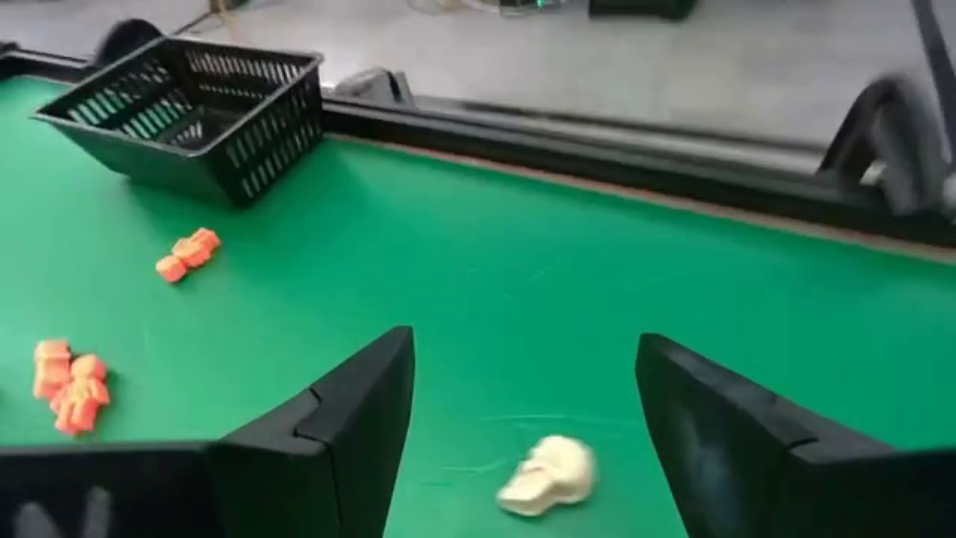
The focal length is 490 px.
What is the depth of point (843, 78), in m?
1.532
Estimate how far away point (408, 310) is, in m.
0.228
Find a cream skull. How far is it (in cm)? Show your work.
Pixel: (548, 477)
Endpoints: (523, 460), (578, 502)
Size in the image = √((578 − 523)² + (502 − 460)²) = 69 px
Physical size ≈ 2.2 cm
Depth = focal length × physical size / size in the image = 490 × 2.2 / 69 = 15.6 cm
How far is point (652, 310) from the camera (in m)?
0.210
